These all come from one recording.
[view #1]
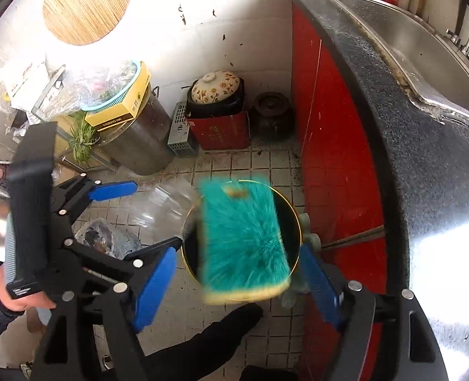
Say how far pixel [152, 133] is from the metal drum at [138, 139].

8.5 cm.

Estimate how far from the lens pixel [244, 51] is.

72.3 cm.

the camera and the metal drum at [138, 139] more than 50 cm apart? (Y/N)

Y.

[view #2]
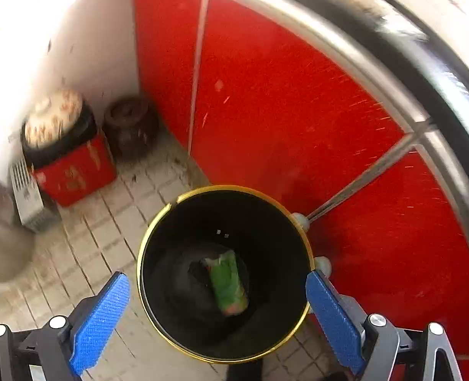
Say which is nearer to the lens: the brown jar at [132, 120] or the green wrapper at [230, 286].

The green wrapper.

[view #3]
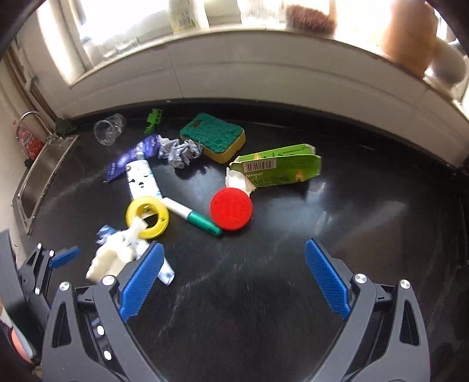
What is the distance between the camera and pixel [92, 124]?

43.8 cm.

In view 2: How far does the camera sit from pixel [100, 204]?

77.6 cm.

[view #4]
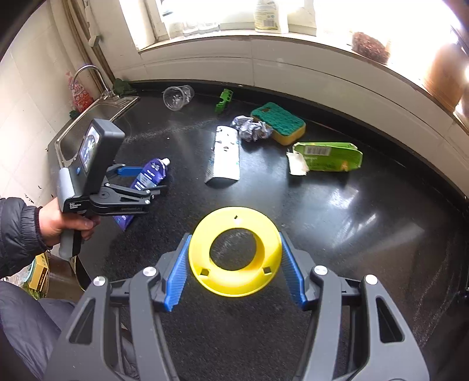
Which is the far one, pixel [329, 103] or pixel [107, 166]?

Pixel [329, 103].

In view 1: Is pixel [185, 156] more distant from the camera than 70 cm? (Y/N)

Y.

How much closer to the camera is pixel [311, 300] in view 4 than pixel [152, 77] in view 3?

22.3 cm.

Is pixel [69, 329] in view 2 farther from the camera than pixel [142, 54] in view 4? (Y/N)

N.

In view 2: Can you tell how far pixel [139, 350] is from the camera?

58.5 cm.

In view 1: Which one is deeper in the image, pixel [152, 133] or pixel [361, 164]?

Pixel [152, 133].

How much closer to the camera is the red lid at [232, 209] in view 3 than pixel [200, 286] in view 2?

25.8 cm.

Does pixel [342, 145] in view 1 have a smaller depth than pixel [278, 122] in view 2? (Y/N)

Y.

